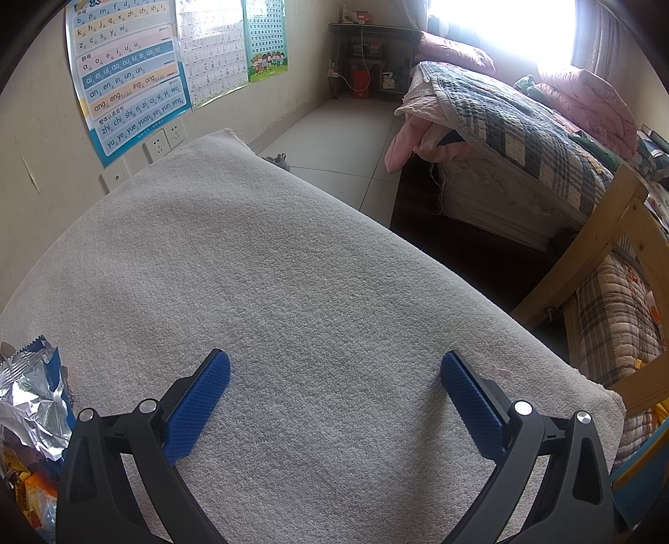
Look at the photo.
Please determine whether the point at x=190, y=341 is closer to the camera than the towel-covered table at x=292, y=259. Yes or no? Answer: Yes
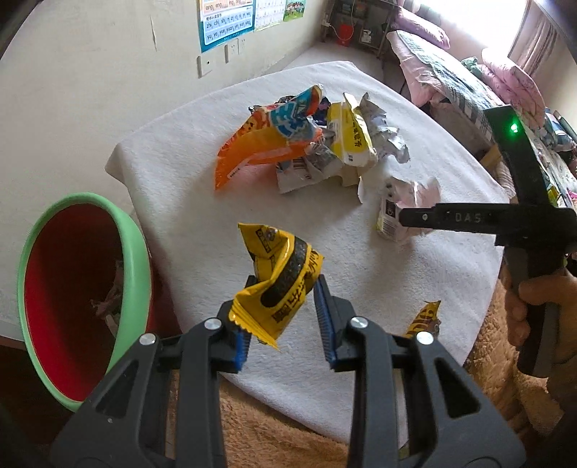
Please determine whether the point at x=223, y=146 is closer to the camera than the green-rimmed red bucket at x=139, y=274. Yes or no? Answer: No
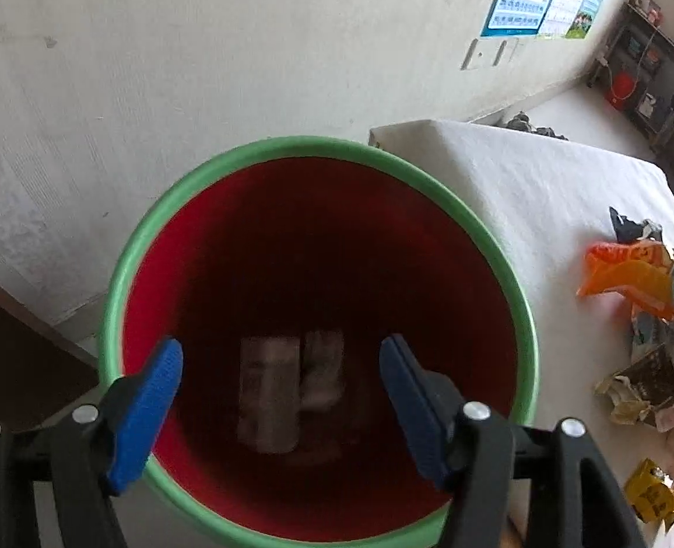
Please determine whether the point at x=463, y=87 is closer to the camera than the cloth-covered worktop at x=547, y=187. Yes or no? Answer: No
